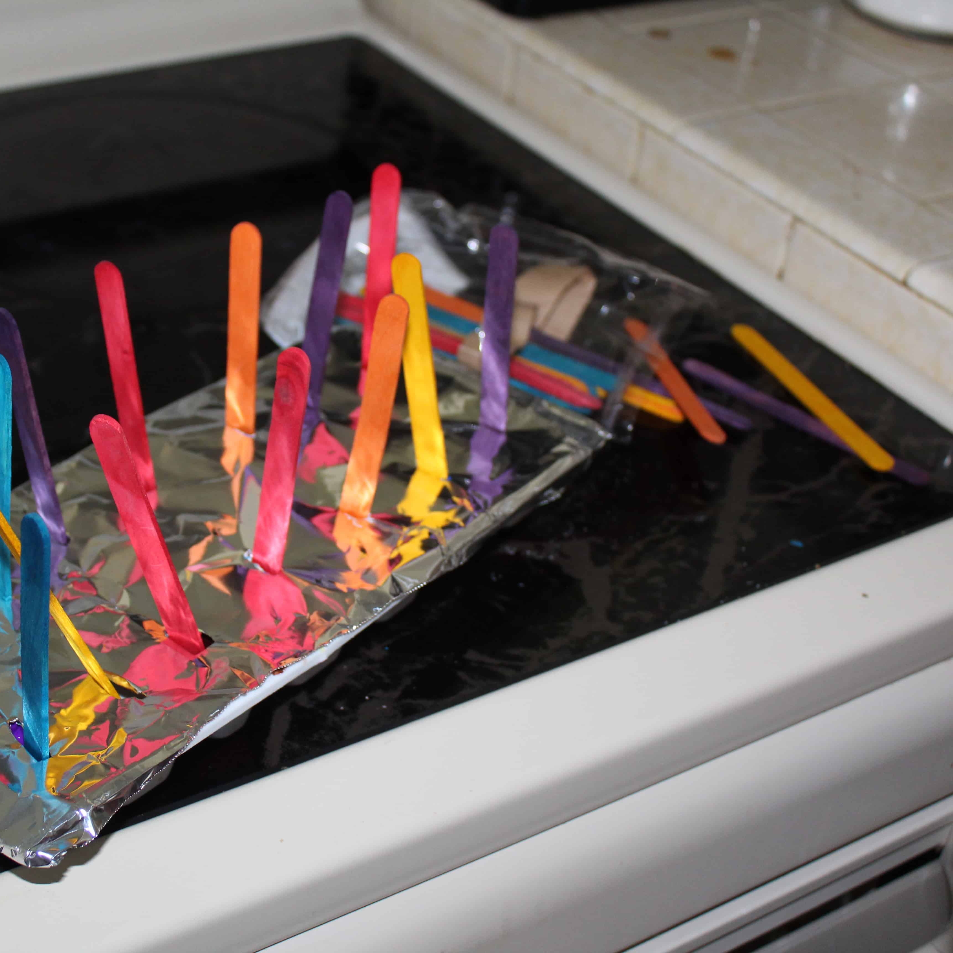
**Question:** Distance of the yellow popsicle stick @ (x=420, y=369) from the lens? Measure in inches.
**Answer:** 27.8 in

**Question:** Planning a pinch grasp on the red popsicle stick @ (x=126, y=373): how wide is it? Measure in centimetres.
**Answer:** 1.1 cm

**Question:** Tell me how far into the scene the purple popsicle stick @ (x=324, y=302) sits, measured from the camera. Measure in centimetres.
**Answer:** 74.1 cm

